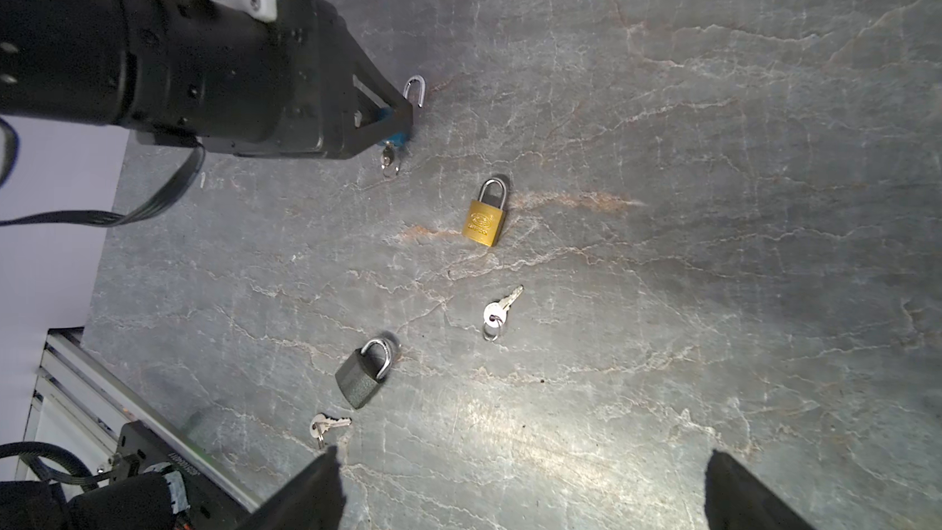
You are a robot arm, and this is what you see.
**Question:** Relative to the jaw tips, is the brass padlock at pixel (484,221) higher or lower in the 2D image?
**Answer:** higher

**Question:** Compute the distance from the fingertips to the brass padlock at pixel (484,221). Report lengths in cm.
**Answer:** 17.3 centimeters

